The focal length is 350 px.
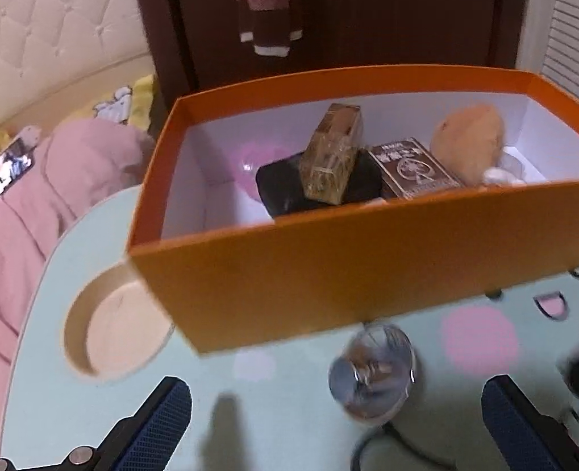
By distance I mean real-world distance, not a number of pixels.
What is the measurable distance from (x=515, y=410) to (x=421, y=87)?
18.6 cm

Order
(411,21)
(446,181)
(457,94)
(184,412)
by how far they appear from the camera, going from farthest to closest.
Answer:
(411,21)
(457,94)
(446,181)
(184,412)

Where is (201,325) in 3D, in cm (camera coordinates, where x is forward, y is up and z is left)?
(12.5, -3.3, 3.3)

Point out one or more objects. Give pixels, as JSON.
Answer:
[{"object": "lit phone", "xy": [0, 171]}]

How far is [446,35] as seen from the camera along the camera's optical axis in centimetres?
61.4

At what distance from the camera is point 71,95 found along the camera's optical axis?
0.61 m

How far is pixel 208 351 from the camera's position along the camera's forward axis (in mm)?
142

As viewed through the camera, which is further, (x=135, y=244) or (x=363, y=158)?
(x=363, y=158)

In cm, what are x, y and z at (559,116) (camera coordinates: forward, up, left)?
(16.8, 8.4, -16.9)

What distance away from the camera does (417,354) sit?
5.05 inches

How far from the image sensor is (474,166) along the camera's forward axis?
0.16 metres

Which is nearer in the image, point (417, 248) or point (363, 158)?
point (417, 248)

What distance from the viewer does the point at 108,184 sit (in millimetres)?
459

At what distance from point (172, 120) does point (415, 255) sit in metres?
0.14

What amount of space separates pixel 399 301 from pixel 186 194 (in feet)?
0.38

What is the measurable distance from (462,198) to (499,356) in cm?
7.5

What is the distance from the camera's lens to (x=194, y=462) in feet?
0.36

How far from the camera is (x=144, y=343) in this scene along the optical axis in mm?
159
